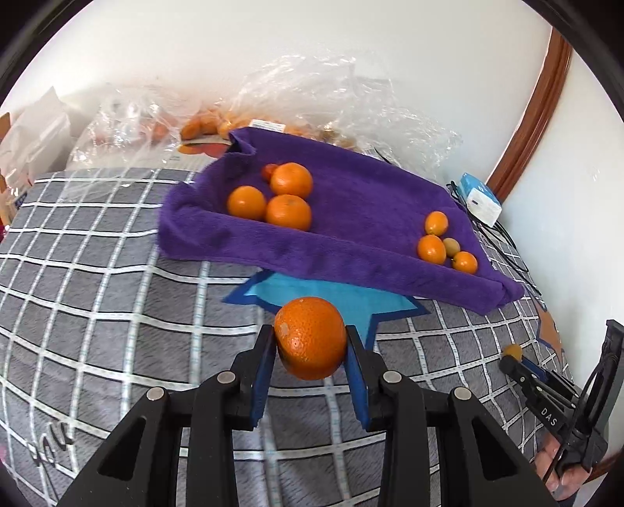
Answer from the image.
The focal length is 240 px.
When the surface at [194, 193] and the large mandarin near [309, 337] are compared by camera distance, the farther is the surface at [194, 193].
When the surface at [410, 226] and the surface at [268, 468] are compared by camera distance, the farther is the surface at [410, 226].
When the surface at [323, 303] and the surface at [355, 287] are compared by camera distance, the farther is the surface at [355, 287].
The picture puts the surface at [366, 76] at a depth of 33.3 cm.
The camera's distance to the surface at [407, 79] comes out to 33.8 cm.
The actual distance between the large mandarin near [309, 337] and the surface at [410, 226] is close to 23.8 cm.
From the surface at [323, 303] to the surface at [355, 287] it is 9.7 cm.
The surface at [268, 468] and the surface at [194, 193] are 18.2 cm apart.
